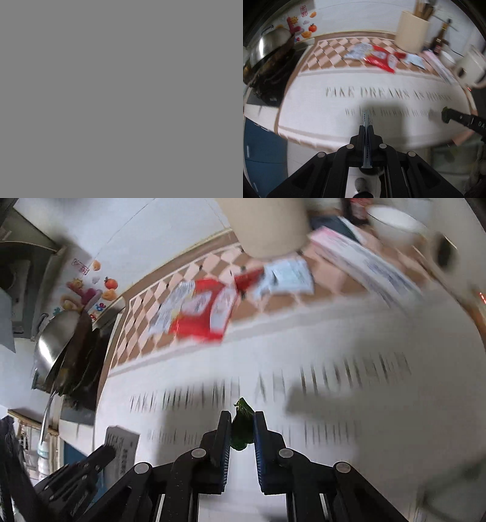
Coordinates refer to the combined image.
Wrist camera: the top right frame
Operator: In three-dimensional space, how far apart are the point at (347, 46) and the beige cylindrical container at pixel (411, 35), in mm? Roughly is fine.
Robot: 369
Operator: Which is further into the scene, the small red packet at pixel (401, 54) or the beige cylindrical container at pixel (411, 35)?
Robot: small red packet
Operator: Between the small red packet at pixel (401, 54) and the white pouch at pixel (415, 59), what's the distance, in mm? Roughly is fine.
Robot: 83
